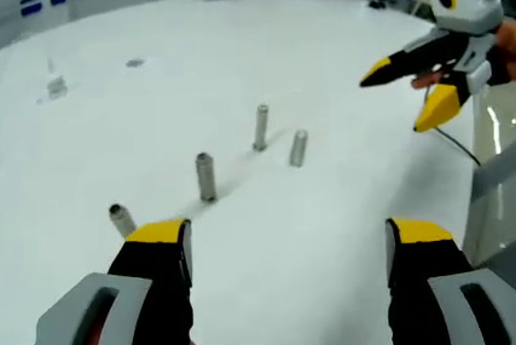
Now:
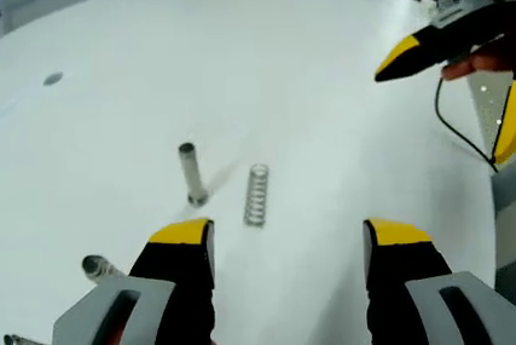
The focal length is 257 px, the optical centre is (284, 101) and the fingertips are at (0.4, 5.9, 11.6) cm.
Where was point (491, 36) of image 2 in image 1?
[448, 59]
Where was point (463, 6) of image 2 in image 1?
[427, 37]
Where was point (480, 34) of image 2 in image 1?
[440, 57]
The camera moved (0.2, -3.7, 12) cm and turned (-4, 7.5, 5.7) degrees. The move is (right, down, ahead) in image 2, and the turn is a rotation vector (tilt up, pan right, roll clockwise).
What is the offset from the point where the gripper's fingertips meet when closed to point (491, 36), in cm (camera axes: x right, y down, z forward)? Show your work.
Same point in image 1: (448, 59)
Lens distortion: too large to triangulate
Estimated depth ≈ 15.4 cm
Right of the camera ≈ 16.9 cm
Down from the camera ≈ -5.3 cm
From the fingertips = (right, down, depth) − fingertips = (16.9, -5.3, 15.4) − (0.4, 5.9, 11.6) = (16.5, -11.2, 3.8) cm
If I closed now, would that point be between the fingertips? no
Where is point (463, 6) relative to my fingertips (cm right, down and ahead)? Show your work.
Same point in image 1: (427, 37)
Lens distortion: too large to triangulate
Estimated depth ≈ 16.8 cm
Right of the camera ≈ 15.2 cm
Down from the camera ≈ -8.1 cm
From the fingertips = (right, down, depth) − fingertips = (15.2, -8.1, 16.8) − (0.4, 5.9, 11.6) = (14.8, -14.0, 5.2) cm
If I closed now, would that point be between the fingertips? no
